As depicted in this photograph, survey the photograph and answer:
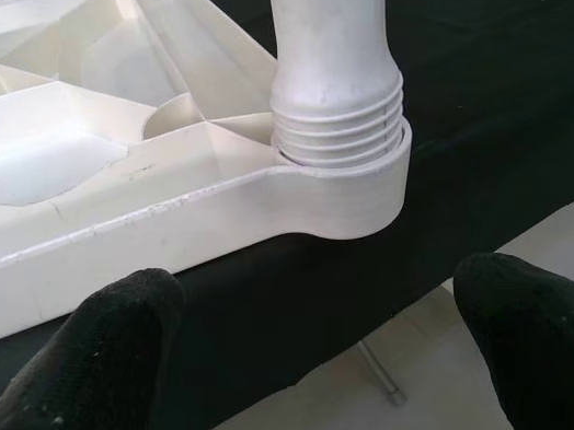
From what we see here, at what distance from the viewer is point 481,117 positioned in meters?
0.266

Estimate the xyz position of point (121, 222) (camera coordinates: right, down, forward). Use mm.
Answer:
(-66, 3, 178)

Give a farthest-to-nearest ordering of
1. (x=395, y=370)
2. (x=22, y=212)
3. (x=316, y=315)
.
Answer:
(x=395, y=370)
(x=316, y=315)
(x=22, y=212)

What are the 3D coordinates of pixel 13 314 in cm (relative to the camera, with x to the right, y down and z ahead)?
(-11.2, 4.1, 18.1)

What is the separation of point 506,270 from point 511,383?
0.021 metres

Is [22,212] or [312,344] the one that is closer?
[22,212]

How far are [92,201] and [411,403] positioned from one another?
797mm

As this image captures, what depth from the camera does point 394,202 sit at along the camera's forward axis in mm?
212

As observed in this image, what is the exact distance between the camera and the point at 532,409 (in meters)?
0.073

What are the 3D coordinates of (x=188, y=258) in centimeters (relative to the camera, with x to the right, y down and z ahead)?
(-4.5, 2.0, 20.4)

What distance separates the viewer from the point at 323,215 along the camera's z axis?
203 millimetres

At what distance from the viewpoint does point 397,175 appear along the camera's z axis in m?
0.194

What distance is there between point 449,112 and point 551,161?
7.4 centimetres

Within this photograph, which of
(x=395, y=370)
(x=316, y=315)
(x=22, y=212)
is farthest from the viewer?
(x=395, y=370)

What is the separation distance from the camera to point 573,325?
0.218 feet

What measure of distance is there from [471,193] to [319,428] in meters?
0.701

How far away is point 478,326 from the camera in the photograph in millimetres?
90

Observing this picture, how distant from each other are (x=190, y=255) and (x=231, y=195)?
0.034m

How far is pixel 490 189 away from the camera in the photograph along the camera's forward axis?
266mm

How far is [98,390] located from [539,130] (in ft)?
0.925

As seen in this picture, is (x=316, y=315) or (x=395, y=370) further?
(x=395, y=370)

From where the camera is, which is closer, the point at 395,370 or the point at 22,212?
the point at 22,212

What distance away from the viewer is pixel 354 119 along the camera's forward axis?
0.168 m
